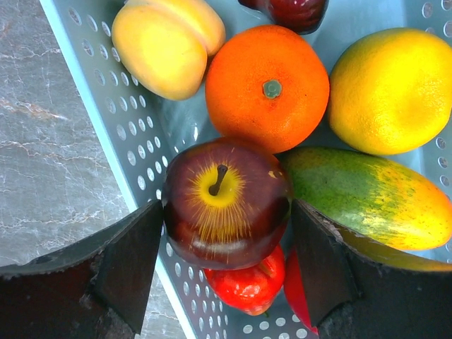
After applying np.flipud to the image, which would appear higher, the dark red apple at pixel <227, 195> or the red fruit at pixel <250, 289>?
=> The red fruit.
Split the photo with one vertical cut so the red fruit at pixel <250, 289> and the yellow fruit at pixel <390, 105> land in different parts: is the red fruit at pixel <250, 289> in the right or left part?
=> Left.
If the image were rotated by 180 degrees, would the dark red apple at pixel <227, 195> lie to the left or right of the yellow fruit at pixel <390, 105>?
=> Right.
